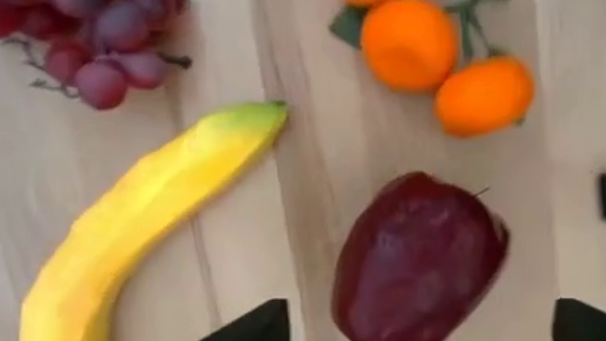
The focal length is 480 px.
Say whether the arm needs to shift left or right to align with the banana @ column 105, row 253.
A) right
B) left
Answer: B
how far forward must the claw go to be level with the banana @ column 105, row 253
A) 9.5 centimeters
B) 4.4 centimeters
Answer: A
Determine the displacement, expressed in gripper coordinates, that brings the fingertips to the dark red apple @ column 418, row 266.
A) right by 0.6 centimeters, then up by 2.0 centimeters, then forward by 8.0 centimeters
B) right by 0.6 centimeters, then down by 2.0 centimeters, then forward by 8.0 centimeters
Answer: B
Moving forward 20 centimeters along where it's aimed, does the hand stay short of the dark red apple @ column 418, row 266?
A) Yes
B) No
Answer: B
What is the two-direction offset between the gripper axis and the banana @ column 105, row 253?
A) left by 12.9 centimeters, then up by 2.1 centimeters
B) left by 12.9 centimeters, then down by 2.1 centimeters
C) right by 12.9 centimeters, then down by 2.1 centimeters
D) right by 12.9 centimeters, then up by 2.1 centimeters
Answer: B
